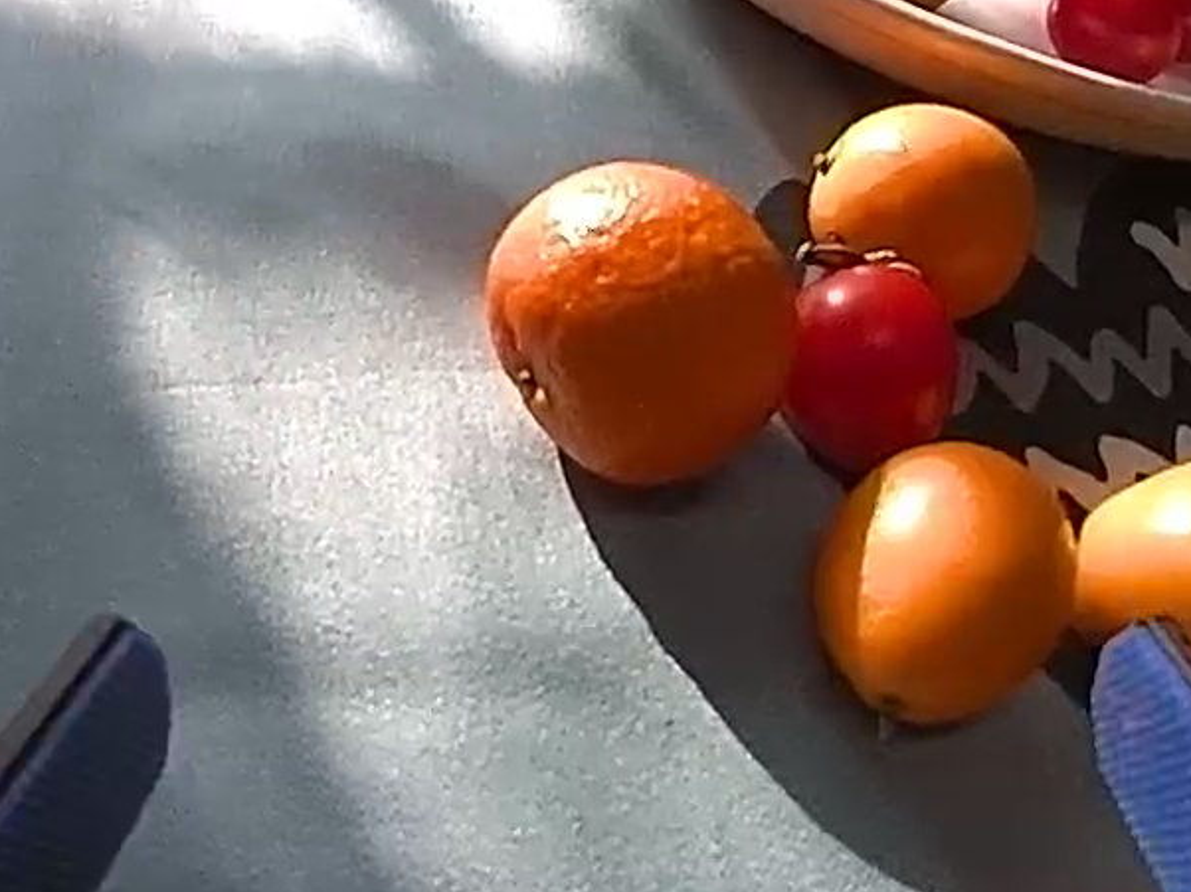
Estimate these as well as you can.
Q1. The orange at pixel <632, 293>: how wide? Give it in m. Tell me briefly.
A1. Probably around 0.041 m.

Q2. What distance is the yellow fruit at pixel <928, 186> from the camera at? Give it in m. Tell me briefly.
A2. Around 0.197 m.

